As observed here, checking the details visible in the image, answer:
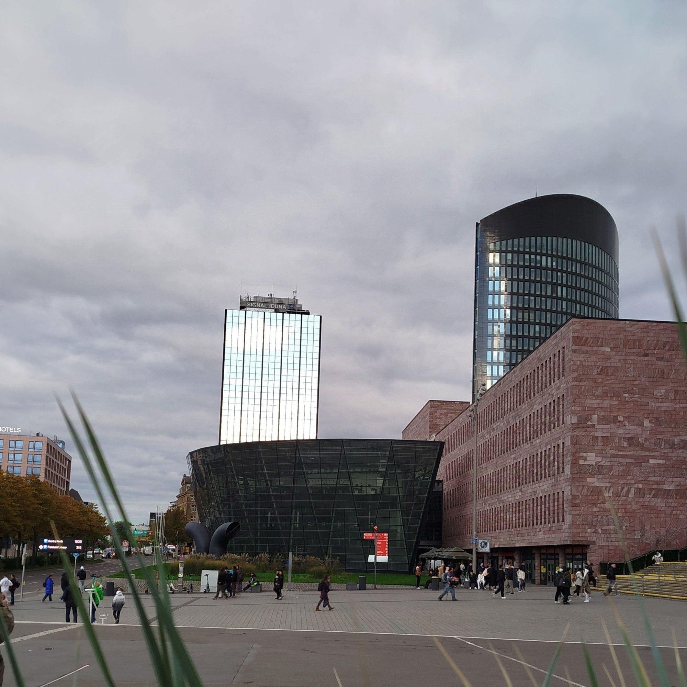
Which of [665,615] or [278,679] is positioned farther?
[665,615]

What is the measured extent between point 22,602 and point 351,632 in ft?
70.2

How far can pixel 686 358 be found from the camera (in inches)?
46.2

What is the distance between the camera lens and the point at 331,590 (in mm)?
53531

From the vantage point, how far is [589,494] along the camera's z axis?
57.1m

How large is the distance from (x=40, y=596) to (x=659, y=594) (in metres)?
31.9

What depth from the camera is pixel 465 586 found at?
6250 cm

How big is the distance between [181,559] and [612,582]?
30471 millimetres

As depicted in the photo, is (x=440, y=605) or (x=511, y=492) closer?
(x=440, y=605)

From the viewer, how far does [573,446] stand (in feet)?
189

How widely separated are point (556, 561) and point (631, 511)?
30.9ft

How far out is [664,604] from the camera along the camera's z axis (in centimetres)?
3978

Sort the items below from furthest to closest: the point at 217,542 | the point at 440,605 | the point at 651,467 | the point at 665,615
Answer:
1. the point at 217,542
2. the point at 651,467
3. the point at 440,605
4. the point at 665,615

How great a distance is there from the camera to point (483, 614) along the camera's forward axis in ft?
108

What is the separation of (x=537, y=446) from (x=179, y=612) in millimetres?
38969

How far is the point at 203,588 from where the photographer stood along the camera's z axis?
4928 centimetres

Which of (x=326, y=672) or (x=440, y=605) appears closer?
(x=326, y=672)

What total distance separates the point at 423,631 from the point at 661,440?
35027 millimetres

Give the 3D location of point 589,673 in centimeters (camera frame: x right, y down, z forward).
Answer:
(38, 51, 139)

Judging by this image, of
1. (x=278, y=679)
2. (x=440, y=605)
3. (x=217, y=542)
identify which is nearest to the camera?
(x=278, y=679)

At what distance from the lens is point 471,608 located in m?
36.7

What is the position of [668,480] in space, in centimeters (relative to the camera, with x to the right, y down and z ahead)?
(2033, 853, 5616)

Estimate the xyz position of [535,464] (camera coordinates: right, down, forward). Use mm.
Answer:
(14380, 9118, 67500)
